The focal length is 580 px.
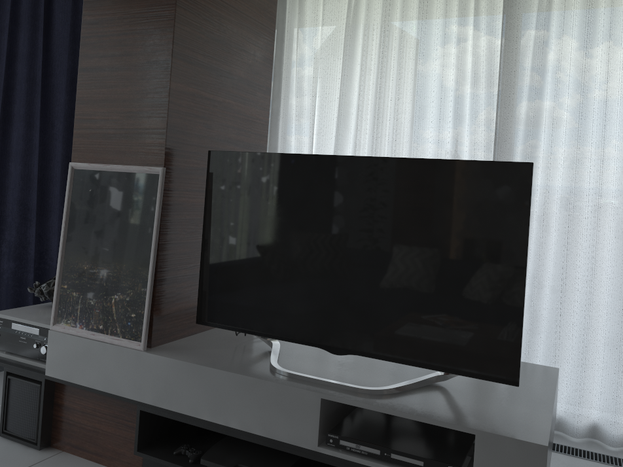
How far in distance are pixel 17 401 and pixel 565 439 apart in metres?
2.60

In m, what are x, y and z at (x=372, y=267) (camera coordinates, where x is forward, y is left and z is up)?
(2.04, -0.21, -0.12)

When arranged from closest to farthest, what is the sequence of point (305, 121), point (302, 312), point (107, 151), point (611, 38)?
point (302, 312) < point (107, 151) < point (611, 38) < point (305, 121)

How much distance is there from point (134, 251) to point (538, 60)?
2.22 m

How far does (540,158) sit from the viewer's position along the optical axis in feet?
10.0

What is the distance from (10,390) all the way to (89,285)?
64 centimetres

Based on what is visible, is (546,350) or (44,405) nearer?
(44,405)

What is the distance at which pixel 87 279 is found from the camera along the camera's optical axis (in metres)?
2.37

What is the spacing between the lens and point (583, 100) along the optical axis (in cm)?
289

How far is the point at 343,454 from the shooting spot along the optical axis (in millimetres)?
1887

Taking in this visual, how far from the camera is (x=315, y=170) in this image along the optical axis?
2.12m

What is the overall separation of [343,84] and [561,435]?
7.36 ft

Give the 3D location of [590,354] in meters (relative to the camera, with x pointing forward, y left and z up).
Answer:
(2.96, -1.40, -0.60)

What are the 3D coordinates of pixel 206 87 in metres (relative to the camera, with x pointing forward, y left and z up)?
(2.41, 0.45, 0.62)

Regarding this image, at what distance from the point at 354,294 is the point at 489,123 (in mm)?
1583

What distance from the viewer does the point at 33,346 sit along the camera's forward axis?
254 cm

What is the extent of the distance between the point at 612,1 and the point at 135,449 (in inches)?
118

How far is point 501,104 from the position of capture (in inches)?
122

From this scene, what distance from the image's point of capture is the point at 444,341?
6.38ft

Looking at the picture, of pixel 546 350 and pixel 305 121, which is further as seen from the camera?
pixel 305 121

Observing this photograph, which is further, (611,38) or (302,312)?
(611,38)

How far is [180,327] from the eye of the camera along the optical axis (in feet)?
7.97

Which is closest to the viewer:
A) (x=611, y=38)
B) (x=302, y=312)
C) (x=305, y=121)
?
(x=302, y=312)
